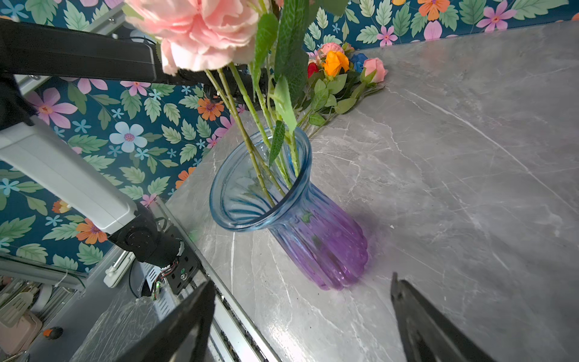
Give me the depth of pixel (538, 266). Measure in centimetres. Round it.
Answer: Approximately 22 cm.
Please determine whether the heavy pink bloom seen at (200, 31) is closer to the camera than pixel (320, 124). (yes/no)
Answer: yes
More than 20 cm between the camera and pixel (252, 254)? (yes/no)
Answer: yes
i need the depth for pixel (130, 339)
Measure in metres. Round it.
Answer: It's about 0.41 m away.
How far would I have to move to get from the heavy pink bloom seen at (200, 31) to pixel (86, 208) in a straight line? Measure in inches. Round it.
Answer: They're about 16 in apart.
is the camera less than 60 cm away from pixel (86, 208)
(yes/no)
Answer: yes
